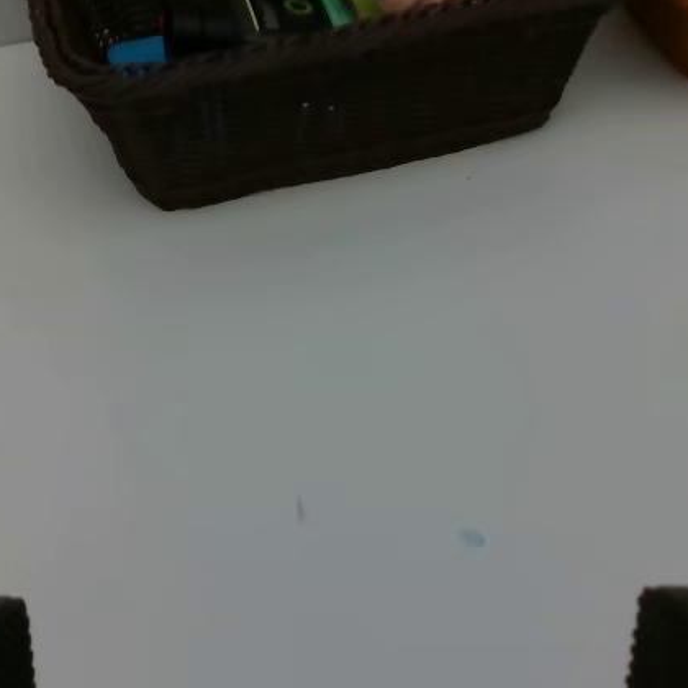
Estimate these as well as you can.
19 centimeters forward along the gripper axis — would that still leave it short of the dark basket at 326,99? Return a boolean.
True
gripper axis vs the dark basket at 326,99: inside 0.7 centimeters? Return a boolean.
False
